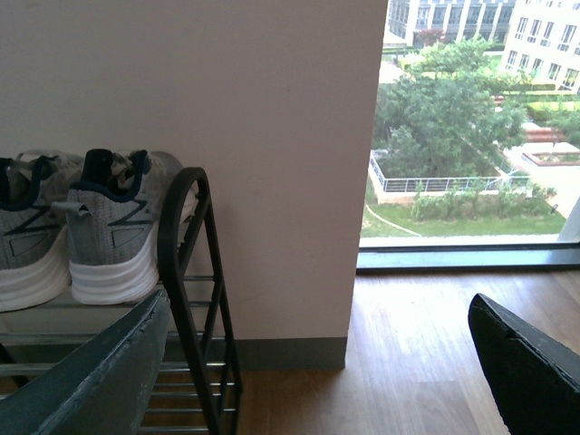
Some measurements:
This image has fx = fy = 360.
Question: The sneaker located at <113, 206>, left of the hand or right of it?
Answer: left

Question: Forward distance along the approach axis, fingertips to the sneaker located at <113, 206>?
Answer: 190 mm

